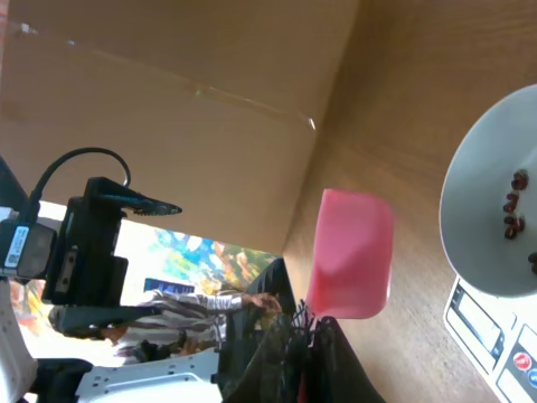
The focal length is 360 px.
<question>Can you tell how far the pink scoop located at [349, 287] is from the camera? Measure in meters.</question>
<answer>around 0.106 meters</answer>
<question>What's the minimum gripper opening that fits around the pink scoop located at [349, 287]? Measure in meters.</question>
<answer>around 0.023 meters</answer>
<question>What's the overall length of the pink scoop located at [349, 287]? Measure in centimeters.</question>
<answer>around 3.8 centimeters</answer>
